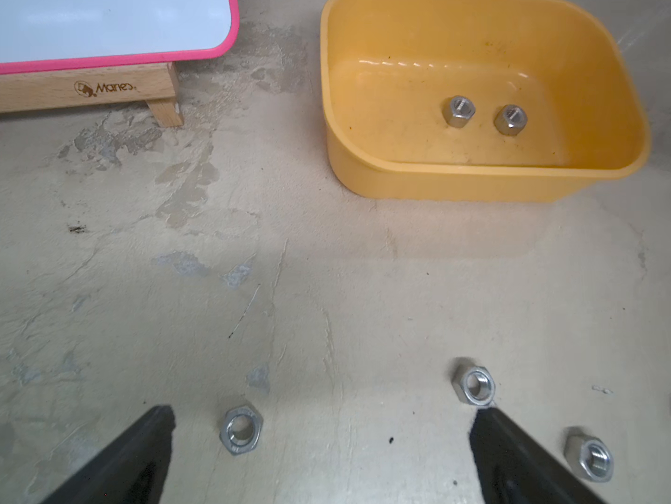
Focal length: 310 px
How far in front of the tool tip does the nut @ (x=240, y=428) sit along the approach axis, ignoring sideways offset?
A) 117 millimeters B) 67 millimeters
B
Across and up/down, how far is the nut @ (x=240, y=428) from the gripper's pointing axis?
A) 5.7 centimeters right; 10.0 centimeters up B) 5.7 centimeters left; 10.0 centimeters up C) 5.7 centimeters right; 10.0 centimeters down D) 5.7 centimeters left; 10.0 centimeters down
D
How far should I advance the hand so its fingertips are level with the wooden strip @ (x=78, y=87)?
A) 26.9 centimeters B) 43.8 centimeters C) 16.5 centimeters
C
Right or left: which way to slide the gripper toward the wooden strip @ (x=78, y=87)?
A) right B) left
B
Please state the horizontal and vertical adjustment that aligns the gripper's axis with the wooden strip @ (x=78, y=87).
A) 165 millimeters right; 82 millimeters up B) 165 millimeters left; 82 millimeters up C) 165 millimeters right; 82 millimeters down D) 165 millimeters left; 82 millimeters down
B
